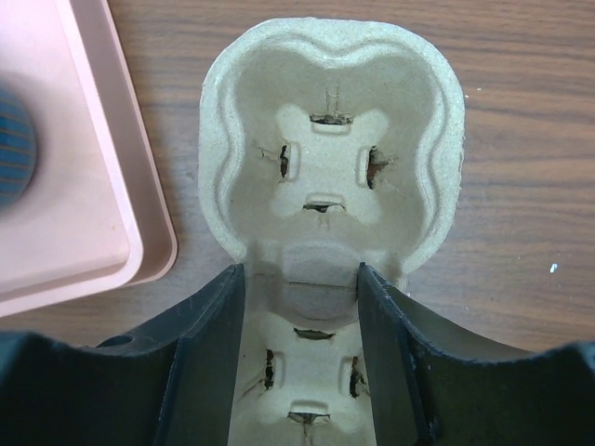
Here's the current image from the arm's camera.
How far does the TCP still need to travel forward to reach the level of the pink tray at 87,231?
45 millimeters
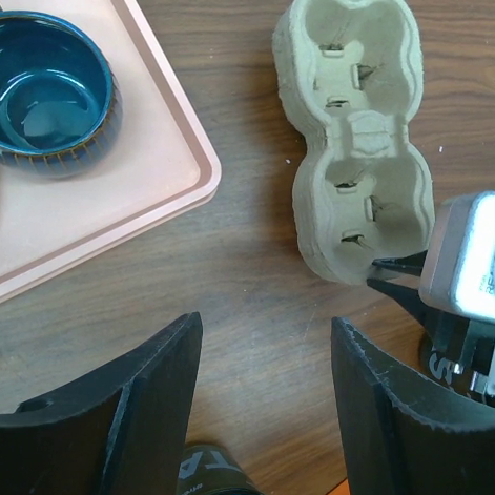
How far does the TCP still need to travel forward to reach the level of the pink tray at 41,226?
115 millimeters
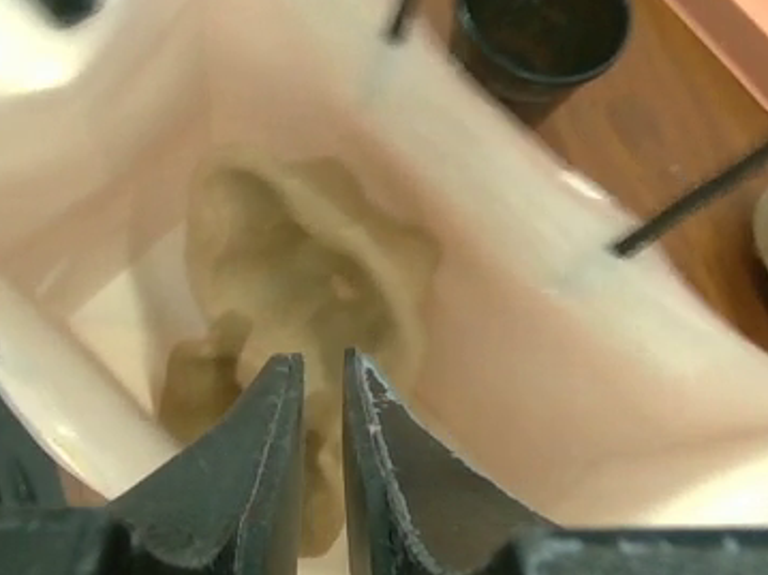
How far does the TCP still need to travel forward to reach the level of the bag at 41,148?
95 millimeters
